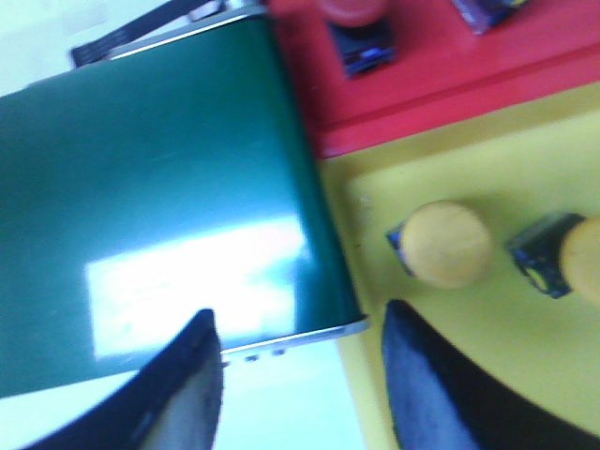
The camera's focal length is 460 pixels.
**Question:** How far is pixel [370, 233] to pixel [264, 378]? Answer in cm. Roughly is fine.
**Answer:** ~11cm

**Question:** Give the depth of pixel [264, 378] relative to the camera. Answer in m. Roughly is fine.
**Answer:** ~0.29m

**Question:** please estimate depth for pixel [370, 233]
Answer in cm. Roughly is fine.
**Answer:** ~28cm

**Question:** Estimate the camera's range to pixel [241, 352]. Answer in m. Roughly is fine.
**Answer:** ~0.22m

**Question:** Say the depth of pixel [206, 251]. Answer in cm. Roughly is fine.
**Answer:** ~22cm

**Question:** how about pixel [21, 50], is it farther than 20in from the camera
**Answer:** No

